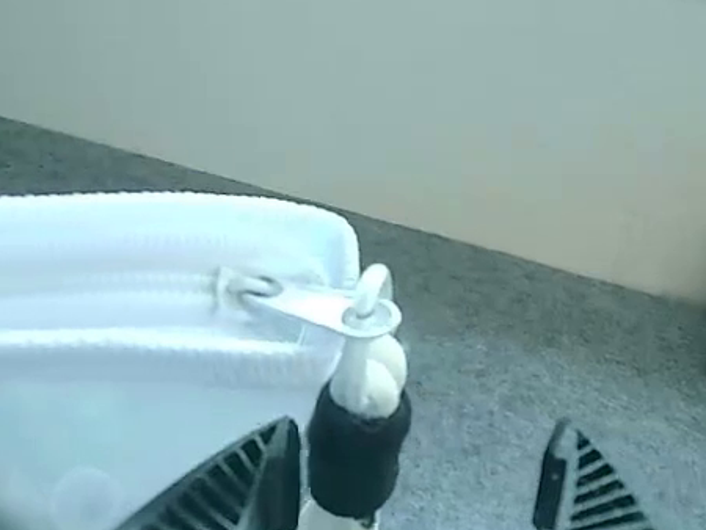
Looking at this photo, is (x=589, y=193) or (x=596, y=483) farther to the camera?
(x=589, y=193)

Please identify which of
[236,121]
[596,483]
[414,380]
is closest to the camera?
[596,483]

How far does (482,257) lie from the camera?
20.17 inches

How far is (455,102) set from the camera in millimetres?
475

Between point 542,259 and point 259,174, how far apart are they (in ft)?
0.72

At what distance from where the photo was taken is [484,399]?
39.4 centimetres

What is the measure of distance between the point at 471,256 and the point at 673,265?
0.16 m

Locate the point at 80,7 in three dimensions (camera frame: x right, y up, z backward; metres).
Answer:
(-0.170, 0.161, -0.453)

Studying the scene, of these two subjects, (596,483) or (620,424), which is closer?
(596,483)

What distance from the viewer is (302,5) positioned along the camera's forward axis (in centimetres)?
44.5

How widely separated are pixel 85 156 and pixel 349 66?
0.19 meters

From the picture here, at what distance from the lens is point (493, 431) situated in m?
0.38

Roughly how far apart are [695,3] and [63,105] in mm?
408

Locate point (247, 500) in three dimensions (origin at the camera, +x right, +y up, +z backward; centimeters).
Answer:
(-1.5, -3.4, -10.1)

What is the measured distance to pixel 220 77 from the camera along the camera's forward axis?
473 mm

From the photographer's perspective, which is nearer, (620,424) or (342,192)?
(620,424)

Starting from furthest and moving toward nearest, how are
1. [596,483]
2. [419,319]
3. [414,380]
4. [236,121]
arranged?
1. [236,121]
2. [419,319]
3. [414,380]
4. [596,483]

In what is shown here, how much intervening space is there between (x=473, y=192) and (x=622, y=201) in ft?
0.34

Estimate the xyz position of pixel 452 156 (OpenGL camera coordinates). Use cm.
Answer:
(6.9, 7.6, -49.6)

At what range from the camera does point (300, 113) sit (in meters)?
0.48

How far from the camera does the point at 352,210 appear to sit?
20.63 inches

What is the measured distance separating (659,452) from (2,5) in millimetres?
481

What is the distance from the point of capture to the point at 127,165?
1.595 feet
